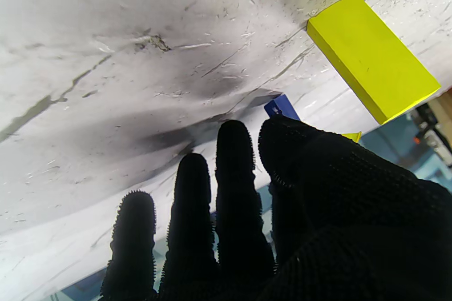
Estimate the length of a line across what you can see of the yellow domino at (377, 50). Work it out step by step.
Real span ≈ 2.1 cm
Edges: (343, 78), (396, 36)
Span in pixels = √((396 - 343)² + (78 - 36)²) = 68 px
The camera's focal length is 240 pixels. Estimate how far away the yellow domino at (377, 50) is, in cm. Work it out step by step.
Depth = focal length · real span / span in pixels = 240 · 2.1 / 68 = 7.4 cm
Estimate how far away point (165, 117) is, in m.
0.09
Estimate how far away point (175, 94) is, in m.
0.08
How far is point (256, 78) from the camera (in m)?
0.10
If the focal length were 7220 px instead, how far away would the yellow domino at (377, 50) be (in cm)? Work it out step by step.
Depth = focal length · real span / span in pixels = 7220 · 2.1 / 68 = 223.0 cm
